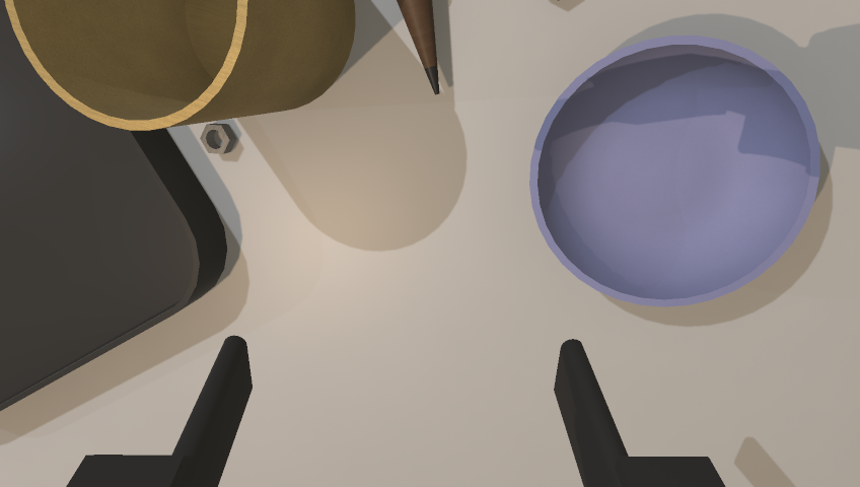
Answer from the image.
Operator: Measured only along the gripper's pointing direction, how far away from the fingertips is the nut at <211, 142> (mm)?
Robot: 165
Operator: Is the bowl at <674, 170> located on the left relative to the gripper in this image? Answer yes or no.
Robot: No
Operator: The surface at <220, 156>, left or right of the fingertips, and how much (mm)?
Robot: left: 88
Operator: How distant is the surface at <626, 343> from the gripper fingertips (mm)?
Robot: 164
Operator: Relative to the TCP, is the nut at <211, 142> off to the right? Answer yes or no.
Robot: No
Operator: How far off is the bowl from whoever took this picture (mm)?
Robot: 236
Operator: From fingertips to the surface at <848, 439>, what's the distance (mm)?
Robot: 230
